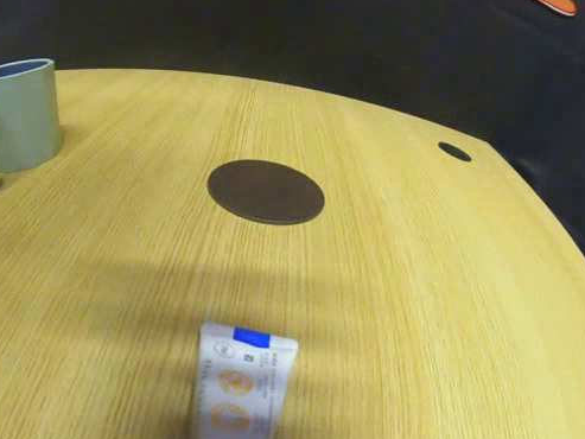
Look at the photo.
Tell me if the spot at (245, 138) is farther away than the spot at (182, 312). Reply YES or NO. YES
I'd like the distance from the camera to the spot at (97, 411). Tell me briefly. It's 11.9 cm away.
Say which is nearer to the lens: the spot at (87, 370) or the spot at (119, 280). Tell me briefly. Closer: the spot at (87, 370)
Need the camera-distance difference: the spot at (328, 45) minus the spot at (6, 362). Tell me briefly. Around 40.6 cm deeper.
